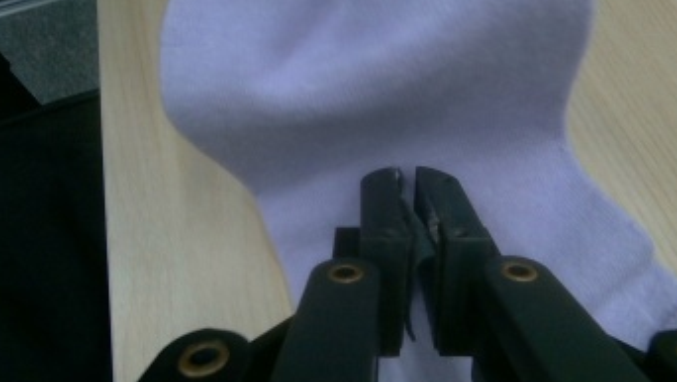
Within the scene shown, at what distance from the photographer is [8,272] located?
0.204 m

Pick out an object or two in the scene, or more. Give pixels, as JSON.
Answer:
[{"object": "sock", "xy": [383, 56]}]

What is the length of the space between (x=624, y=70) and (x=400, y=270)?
10.8cm

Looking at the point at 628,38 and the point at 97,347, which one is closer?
the point at 628,38

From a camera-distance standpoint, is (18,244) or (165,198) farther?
(18,244)

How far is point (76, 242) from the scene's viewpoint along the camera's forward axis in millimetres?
215

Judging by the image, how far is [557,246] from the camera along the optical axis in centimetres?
9.3

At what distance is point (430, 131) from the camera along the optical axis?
0.351 feet

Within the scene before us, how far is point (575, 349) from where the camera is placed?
49 millimetres

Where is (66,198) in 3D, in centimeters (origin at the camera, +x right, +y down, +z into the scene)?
(-13.8, 0.4, 22.7)

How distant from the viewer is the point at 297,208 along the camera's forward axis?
0.107 m

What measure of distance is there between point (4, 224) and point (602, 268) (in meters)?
0.250

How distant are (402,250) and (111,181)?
101 mm

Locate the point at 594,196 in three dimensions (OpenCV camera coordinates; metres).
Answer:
(0.066, 0.002, 0.107)

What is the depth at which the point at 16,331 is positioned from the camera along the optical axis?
0.630ft

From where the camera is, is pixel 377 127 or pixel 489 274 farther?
pixel 377 127

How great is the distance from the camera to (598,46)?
130 millimetres

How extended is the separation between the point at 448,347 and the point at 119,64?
0.139 metres
